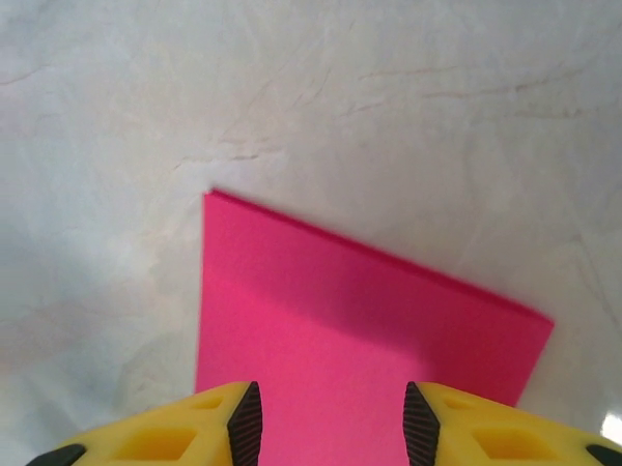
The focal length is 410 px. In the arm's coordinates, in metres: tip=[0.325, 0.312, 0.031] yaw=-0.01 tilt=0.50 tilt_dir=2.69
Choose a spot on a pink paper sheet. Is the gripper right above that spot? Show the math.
Pink paper sheet: at (314, 315)
Spot straight below the gripper: (363, 365)
Gap right in the picture ≈ -0.014 m
Gap up in the picture ≈ 0.012 m
Picture right, in the arm's axes = (cos(yaw), sin(yaw)) = (cos(-0.01), sin(-0.01)) = (1.000, -0.010)
Picture up, in the arm's axes = (-sin(yaw), cos(yaw)) = (0.010, 1.000)
Move = gap right × picture right + gap up × picture up = -0.014 × (1.000, -0.010) + 0.012 × (0.010, 1.000) = (-0.014, 0.012) m
Target = tip + move = (0.325, 0.312) + (-0.014, 0.012) = (0.311, 0.324) m
Length of the move = √((-0.014)² + 0.012²) = 0.018 m
Lined up (within 0.02 m)? 0.018 < 0.02, so yes
